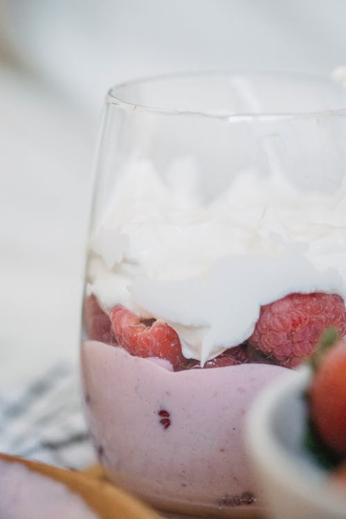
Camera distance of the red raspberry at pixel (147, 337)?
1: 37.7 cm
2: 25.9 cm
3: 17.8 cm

2

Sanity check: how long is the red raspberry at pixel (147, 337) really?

2.1 cm.

